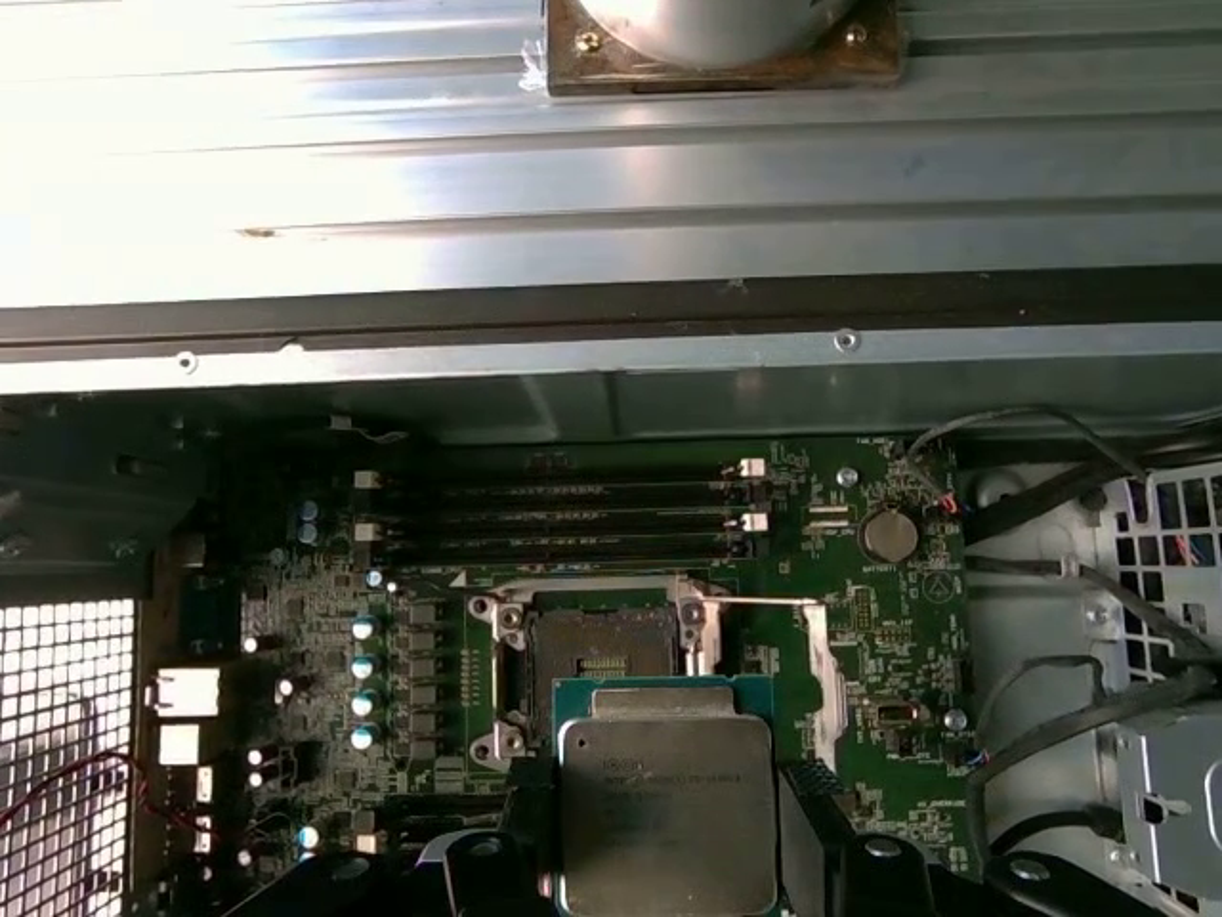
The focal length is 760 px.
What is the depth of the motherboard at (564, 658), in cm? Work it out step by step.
Physical span ≈ 27.6 cm
Endpoints: (262, 664), (967, 651)
Apparent span = √((967 − 262)² + (664 − 651)²) = 705 px
Depth = focal length × physical span ÷ apparent span = 760 × 27.6 ÷ 705 = 29.8 cm
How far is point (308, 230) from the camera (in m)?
0.337
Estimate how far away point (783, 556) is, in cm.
29.7
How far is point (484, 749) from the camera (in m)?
0.290
